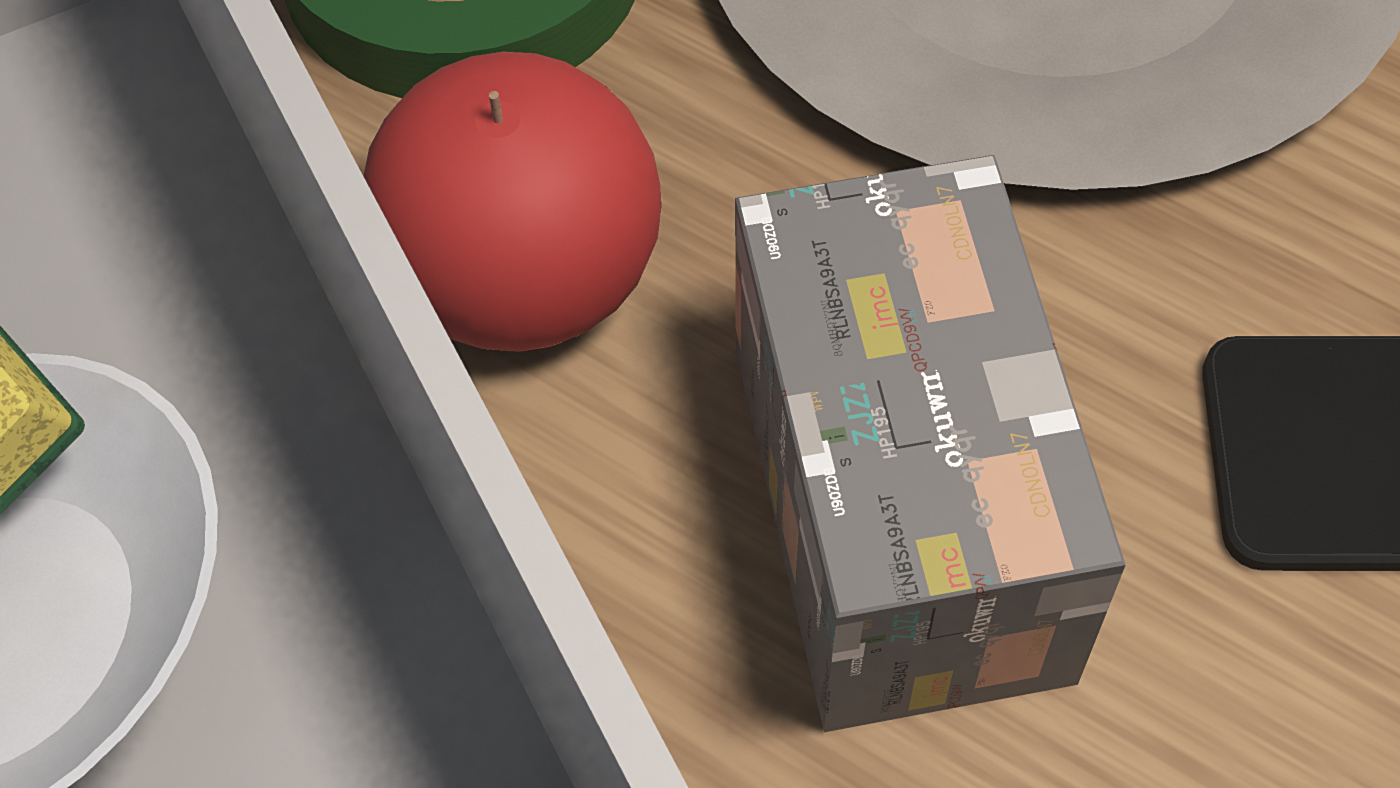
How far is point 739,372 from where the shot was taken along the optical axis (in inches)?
22.57

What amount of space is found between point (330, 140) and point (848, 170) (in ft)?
0.622

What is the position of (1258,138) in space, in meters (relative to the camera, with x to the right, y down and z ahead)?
(0.161, -0.074, 0.592)

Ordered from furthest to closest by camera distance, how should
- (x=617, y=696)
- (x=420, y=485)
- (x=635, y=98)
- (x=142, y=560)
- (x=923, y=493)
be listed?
(x=635, y=98), (x=420, y=485), (x=142, y=560), (x=923, y=493), (x=617, y=696)

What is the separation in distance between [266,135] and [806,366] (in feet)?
0.529

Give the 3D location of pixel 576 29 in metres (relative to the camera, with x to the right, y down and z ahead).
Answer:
(-0.037, -0.109, 0.613)

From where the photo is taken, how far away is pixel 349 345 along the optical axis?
57.6 centimetres

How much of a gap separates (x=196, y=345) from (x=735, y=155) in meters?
0.166

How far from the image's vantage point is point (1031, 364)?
19.14 inches

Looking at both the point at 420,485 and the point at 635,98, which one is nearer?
the point at 420,485

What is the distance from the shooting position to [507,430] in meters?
0.566

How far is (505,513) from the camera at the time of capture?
1.377 ft

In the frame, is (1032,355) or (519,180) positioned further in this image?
(519,180)

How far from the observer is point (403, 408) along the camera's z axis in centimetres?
50.5

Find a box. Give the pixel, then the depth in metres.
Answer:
[918,443], 0.476 metres

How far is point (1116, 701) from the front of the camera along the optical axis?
52.5cm

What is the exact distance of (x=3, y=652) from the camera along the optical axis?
0.509 meters

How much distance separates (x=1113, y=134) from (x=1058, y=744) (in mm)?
184
